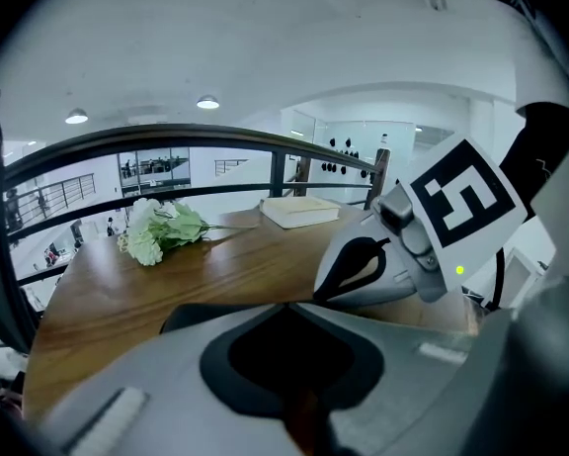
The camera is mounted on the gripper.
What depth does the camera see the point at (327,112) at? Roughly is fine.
137 inches
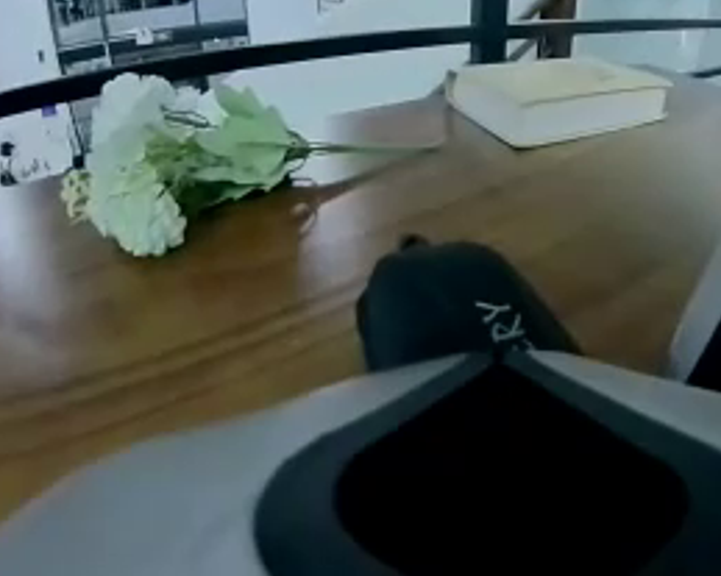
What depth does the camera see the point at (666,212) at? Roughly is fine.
9 inches
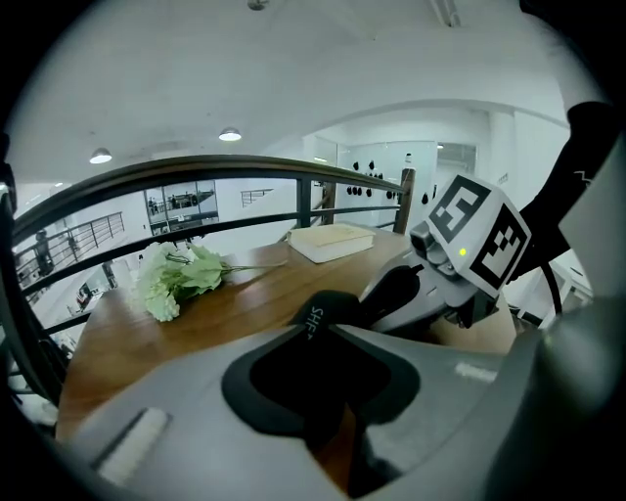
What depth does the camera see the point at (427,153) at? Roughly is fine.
100 inches
